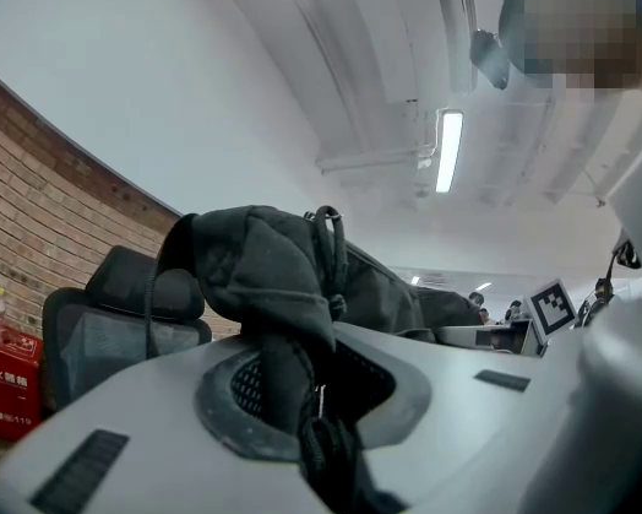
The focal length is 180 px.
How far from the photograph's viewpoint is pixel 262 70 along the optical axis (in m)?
0.975

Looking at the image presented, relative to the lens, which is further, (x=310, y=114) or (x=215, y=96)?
(x=310, y=114)

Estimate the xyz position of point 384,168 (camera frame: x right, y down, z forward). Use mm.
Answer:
(717, -957, 1872)

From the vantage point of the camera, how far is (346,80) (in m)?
1.285

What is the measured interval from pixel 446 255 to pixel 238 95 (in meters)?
3.367

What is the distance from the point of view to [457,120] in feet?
3.724

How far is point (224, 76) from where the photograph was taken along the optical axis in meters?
0.746

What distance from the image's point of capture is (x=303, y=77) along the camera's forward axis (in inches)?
46.63

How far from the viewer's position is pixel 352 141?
184.9 cm

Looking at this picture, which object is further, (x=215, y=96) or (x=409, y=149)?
(x=409, y=149)

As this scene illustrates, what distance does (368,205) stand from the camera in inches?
119.94

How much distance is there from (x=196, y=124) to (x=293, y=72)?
108.7cm

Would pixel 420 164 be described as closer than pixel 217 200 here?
No

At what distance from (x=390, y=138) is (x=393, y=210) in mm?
1545

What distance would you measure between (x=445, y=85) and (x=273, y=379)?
1.699 m

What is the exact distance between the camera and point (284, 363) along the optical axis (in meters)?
0.080

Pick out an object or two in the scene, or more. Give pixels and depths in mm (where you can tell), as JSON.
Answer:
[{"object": "strap", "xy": [288, 325], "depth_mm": 82}, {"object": "chair", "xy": [112, 325]}]

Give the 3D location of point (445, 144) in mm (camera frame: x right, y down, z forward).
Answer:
(1181, -994, 1372)
